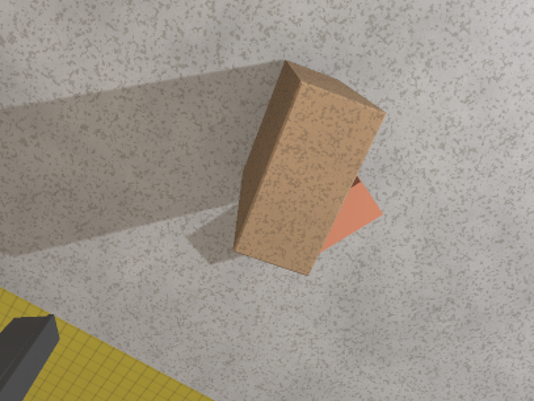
the surface at [381, 285] sideways distance from gripper (meters): 0.07 right
the surface at [374, 42] sideways distance from gripper (meters): 0.05 right
end effector to the box seen at [302, 167] axial (meters): 0.06
